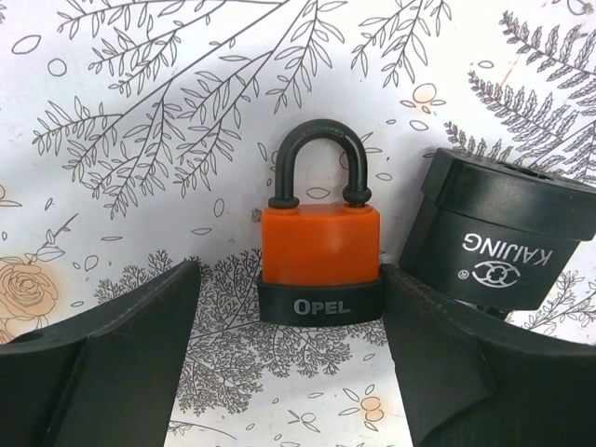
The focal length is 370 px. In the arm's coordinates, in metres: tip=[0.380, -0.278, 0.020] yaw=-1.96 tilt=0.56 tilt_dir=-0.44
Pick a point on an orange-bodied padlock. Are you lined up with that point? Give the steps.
Orange-bodied padlock: at (319, 275)
Spot straight below the gripper: (287, 270)
Error right in the picture ≈ 0.011 m
Error up in the picture ≈ 0.008 m
Picture right, in the arm's axes = (cos(yaw), sin(yaw)) = (cos(-1.96), sin(-1.96)) = (-0.379, -0.925)
Picture up, in the arm's axes = (-sin(yaw), cos(yaw)) = (0.925, -0.379)
Move = error right * picture right + error up * picture up = 0.011 * (-0.379, -0.925) + 0.008 * (0.925, -0.379) = (0.003, -0.013) m
Goal = tip + move = (0.380, -0.278) + (0.003, -0.013) = (0.383, -0.291) m
Length of the move = sqrt(0.003^2 + (-0.013)^2) = 0.013 m
Lined up (within 0.02 m)? 0.013 < 0.02, so yes
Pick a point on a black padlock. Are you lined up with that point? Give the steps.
Black padlock: at (499, 227)
Spot straight below the gripper: (287, 270)
Error right in the picture ≈ 0.067 m
Error up in the picture ≈ 0.027 m
Picture right, in the arm's axes = (cos(yaw), sin(yaw)) = (cos(-1.96), sin(-1.96)) = (-0.379, -0.925)
Picture up, in the arm's axes = (-sin(yaw), cos(yaw)) = (0.925, -0.379)
Move = error right * picture right + error up * picture up = 0.067 * (-0.379, -0.925) + 0.027 * (0.925, -0.379) = (0.000, -0.072) m
Goal = tip + move = (0.380, -0.278) + (0.000, -0.072) = (0.380, -0.350) m
Length of the move = sqrt(0.000^2 + (-0.072)^2) = 0.072 m
Lined up (within 0.02 m)? 0.072 >= 0.02, so no
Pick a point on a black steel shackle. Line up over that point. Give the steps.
Black steel shackle: at (357, 193)
Spot straight below the gripper: (287, 270)
Error right in the picture ≈ 0.024 m
Error up in the picture ≈ 0.035 m
Picture right, in the arm's axes = (cos(yaw), sin(yaw)) = (cos(-1.96), sin(-1.96)) = (-0.379, -0.925)
Picture up, in the arm's axes = (-sin(yaw), cos(yaw)) = (0.925, -0.379)
Move = error right * picture right + error up * picture up = 0.024 * (-0.379, -0.925) + 0.035 * (0.925, -0.379) = (0.023, -0.035) m
Goal = tip + move = (0.380, -0.278) + (0.023, -0.035) = (0.403, -0.313) m
Length of the move = sqrt(0.023^2 + (-0.035)^2) = 0.042 m
Lined up to begin with (within 0.02 m)? 0.042 >= 0.02, so no
